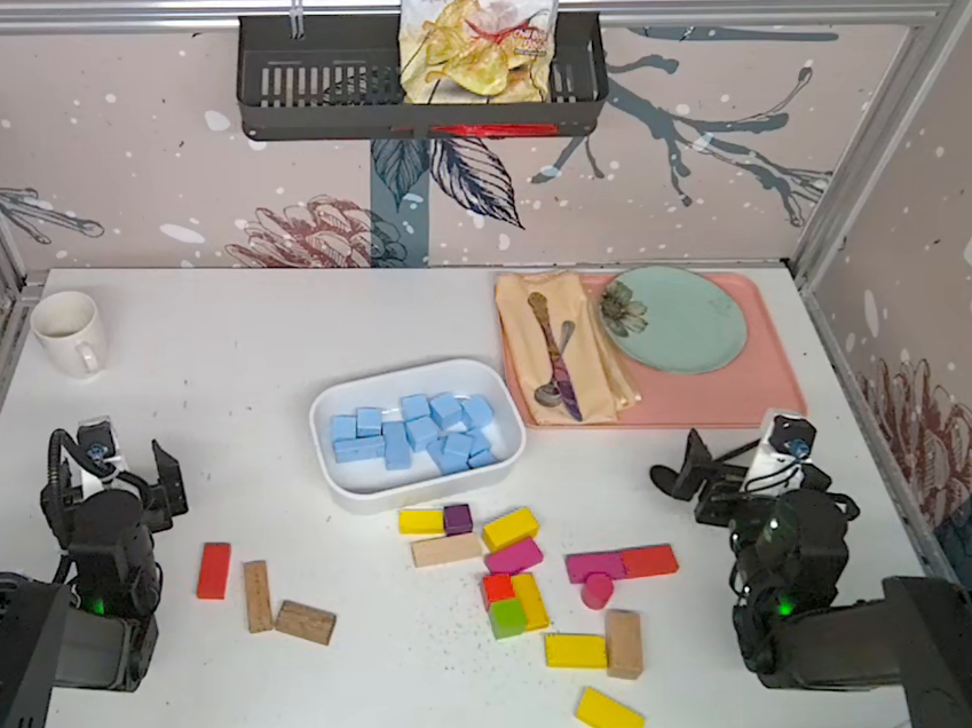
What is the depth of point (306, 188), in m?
1.170
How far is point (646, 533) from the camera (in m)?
0.988
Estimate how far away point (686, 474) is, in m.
0.840
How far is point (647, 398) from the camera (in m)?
1.062
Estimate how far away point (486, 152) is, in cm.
113.0
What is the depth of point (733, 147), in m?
1.116
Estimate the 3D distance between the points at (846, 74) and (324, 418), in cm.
77.3
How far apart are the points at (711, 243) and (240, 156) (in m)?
0.698
